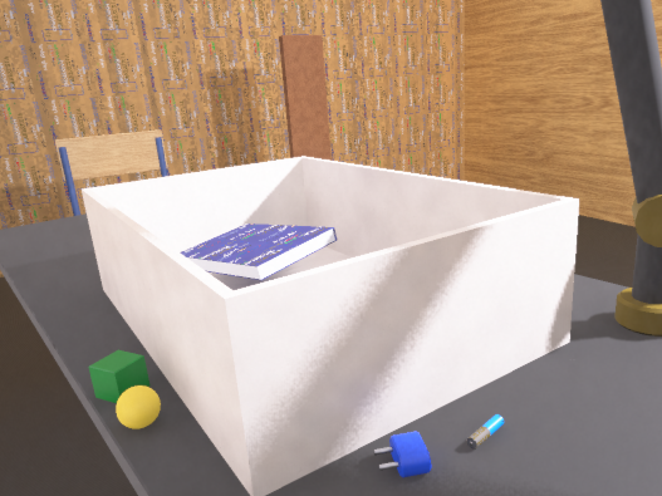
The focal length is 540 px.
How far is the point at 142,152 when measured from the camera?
2.402m

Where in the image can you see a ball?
[138, 407]

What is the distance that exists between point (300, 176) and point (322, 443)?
2.232 feet

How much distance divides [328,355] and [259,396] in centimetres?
6.3

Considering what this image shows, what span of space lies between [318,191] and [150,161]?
162.8 centimetres

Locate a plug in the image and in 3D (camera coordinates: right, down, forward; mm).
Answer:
(407, 455), at (61, 165, 425)

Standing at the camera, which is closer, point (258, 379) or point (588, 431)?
point (258, 379)

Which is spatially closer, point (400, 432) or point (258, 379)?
point (258, 379)

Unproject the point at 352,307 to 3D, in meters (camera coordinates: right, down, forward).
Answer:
(0.017, 0.047, 0.432)

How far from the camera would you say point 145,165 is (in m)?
2.418

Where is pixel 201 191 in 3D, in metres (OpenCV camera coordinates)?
(-0.226, -0.099, 0.955)

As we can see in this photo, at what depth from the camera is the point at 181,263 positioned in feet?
1.495

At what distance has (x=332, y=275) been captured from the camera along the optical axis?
41.5 cm

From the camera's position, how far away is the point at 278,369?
1.333ft

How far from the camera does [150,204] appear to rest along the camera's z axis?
0.913 m

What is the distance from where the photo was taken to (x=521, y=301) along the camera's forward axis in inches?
21.68

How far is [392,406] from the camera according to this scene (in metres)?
0.481

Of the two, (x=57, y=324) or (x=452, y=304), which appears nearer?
(x=452, y=304)

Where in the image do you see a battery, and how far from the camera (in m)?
(485, 431), 0.461 m

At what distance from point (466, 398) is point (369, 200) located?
427 millimetres

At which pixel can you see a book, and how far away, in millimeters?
(259, 249), 784 millimeters
